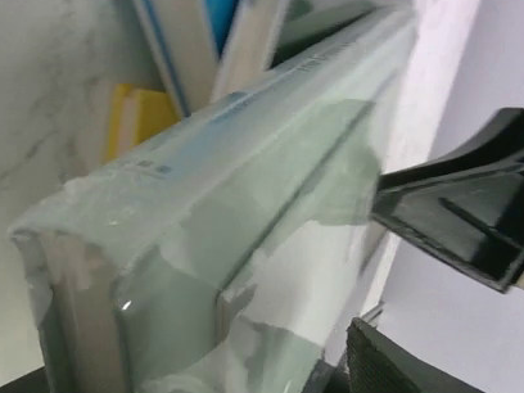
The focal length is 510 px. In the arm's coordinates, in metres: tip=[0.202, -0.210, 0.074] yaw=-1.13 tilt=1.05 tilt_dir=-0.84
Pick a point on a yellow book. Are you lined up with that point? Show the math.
Yellow book: pixel (143, 113)
Going straight down, the gripper lands at: (68, 264)
Error right in the image ≈ 0.034 m
Error up in the image ≈ 0.046 m
Image right, in the arm's axes = (cos(yaw), sin(yaw)) = (cos(-1.13), sin(-1.13)) = (0.427, -0.904)
Image up, in the arm's axes = (-sin(yaw), cos(yaw)) = (0.904, 0.427)
Move = error right · image right + error up · image up = 0.034 · (0.427, -0.904) + 0.046 · (0.904, 0.427) = (0.056, -0.011) m
Target = tip + move = (0.202, -0.210) + (0.056, -0.011) = (0.258, -0.221) m
Length of the move = √(0.056² + (-0.011)²) = 0.057 m
Lined up (within 0.02 m)? 0.057 ≥ 0.02, so no
